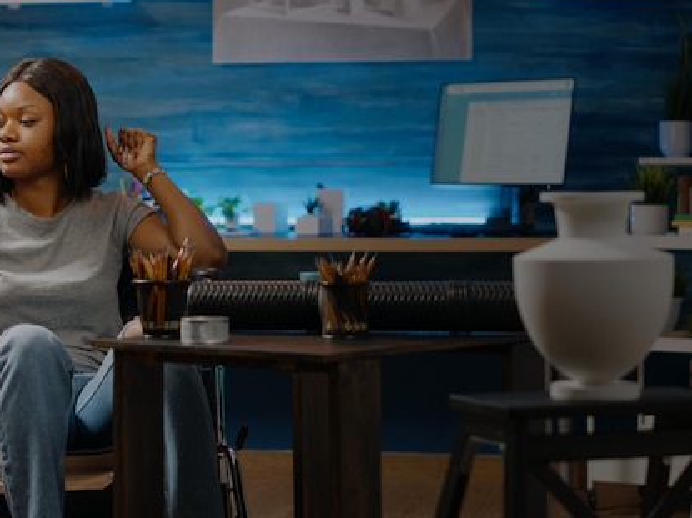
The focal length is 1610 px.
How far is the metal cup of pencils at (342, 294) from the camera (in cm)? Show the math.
Opposite edges: (351, 252), (351, 336)
True size ≈ 13.5 cm
Apparent size = 336 - 252 = 84 px
Distance from the camera = focal length × true size / apparent size = 1610 × 13.5 / 84 = 258.8 cm
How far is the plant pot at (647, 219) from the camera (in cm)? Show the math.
Opposite edges: (629, 220), (668, 220)
True size ≈ 11.5 cm
Apparent size = 668 - 629 = 39 px
Distance from the camera = focal length × true size / apparent size = 1610 × 11.5 / 39 = 474.7 cm
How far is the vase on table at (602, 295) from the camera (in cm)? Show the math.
Opposite edges: (594, 190), (594, 399)
True size ≈ 26.1 cm
Apparent size = 399 - 190 = 209 px
Distance from the camera = focal length × true size / apparent size = 1610 × 26.1 / 209 = 201.1 cm
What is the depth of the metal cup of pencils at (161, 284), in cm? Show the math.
Opposite edges: (161, 253), (161, 337)
True size ≈ 13.9 cm
Apparent size = 337 - 253 = 84 px
Distance from the camera = focal length × true size / apparent size = 1610 × 13.9 / 84 = 266.4 cm
